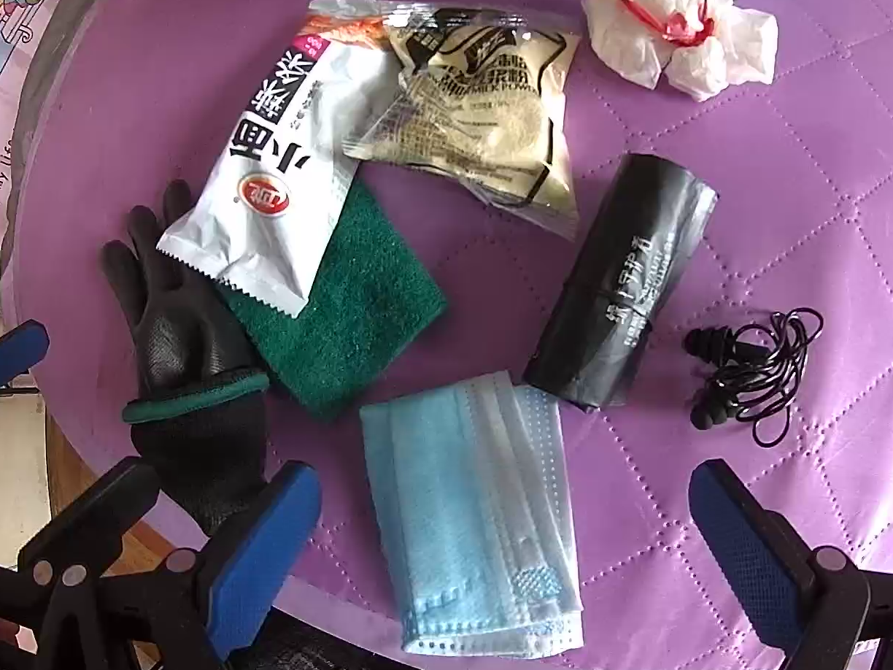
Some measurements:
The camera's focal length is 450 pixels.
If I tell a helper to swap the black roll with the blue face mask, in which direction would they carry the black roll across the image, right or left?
left

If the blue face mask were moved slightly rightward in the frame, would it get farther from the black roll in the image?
no

